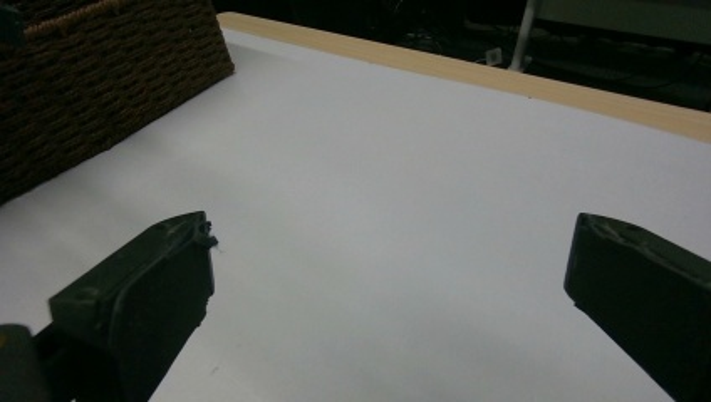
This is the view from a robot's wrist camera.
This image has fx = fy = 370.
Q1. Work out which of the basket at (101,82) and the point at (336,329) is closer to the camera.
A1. point at (336,329)

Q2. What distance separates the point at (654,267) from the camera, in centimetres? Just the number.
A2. 6.8

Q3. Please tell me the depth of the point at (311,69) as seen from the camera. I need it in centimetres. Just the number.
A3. 47.5

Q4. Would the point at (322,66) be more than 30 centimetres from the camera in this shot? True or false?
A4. True

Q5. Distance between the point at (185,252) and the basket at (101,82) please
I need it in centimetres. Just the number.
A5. 38.0

